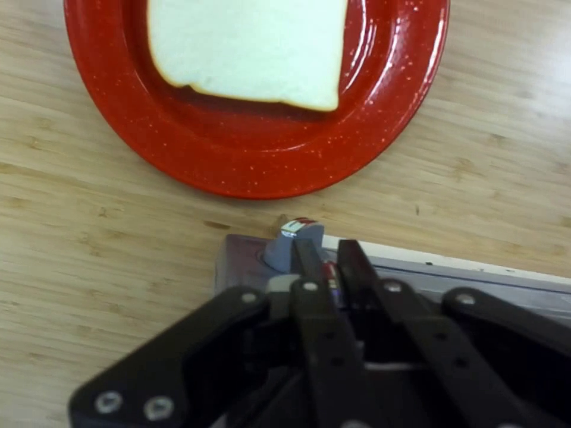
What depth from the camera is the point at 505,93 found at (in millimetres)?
345

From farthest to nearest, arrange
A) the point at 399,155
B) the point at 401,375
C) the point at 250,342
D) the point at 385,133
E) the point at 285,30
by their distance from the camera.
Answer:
1. the point at 399,155
2. the point at 385,133
3. the point at 285,30
4. the point at 250,342
5. the point at 401,375

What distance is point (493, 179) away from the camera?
1.172 feet

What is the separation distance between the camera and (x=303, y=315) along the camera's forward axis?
10.9 centimetres

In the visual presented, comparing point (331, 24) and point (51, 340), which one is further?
point (51, 340)

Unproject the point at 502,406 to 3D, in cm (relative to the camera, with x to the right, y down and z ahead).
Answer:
(3.7, 3.3, 7.8)

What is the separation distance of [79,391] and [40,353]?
0.300m

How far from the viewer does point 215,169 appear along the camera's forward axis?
0.306m

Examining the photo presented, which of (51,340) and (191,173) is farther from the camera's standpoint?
(51,340)

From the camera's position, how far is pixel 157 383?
0.284ft

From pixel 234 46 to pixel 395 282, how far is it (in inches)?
8.53

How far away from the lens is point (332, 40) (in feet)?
0.987

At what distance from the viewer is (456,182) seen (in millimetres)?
353

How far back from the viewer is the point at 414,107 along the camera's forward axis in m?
0.320

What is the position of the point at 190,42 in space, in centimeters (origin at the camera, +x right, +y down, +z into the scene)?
(-6.4, -11.4, 28.7)

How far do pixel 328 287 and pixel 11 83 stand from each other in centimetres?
28.2

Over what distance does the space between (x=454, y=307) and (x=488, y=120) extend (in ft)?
0.876

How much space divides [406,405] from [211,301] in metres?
0.055

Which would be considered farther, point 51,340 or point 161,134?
point 51,340

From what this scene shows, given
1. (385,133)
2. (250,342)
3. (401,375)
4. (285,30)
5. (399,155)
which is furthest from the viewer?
(399,155)

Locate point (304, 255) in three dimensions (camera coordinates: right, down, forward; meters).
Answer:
(0.007, 0.015, 0.155)

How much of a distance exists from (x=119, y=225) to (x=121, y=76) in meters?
0.108

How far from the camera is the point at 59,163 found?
1.002 ft
